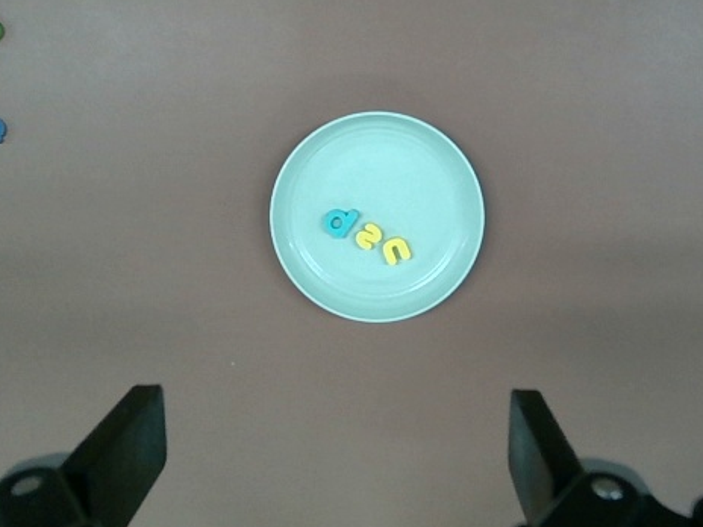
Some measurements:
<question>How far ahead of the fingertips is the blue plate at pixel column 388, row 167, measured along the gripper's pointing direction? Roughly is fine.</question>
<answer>Approx. 40 cm</answer>
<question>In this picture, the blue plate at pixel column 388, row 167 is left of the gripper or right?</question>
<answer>Right</answer>
